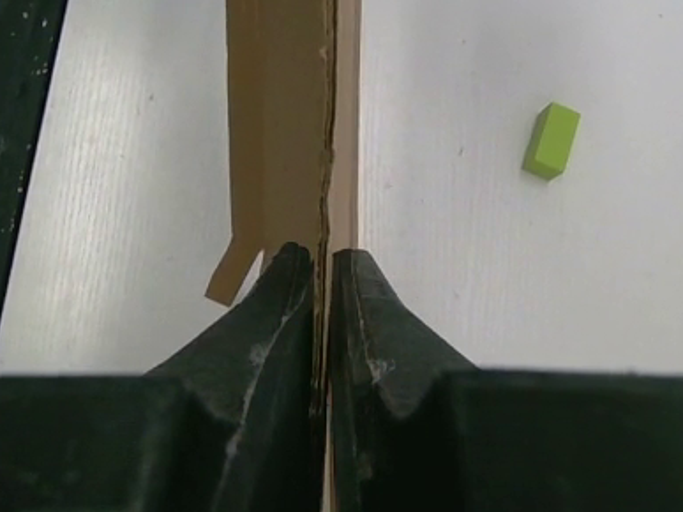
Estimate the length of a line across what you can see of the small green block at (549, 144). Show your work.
Actual span ≈ 5.5 cm
Endpoints: (540, 177), (562, 106)
Span in the image = √((562 - 540)² + (177 - 106)²) = 74 px
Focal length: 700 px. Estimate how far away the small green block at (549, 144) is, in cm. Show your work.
Distance = focal length · actual span / span in the image = 700 · 5.5 / 74 = 52.0 cm
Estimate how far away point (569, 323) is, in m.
0.502
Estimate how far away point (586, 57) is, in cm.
55.9
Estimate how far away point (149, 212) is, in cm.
47.8
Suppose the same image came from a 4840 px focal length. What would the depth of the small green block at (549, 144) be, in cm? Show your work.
Distance = focal length · actual span / span in the image = 4840 · 5.5 / 74 = 359.7 cm
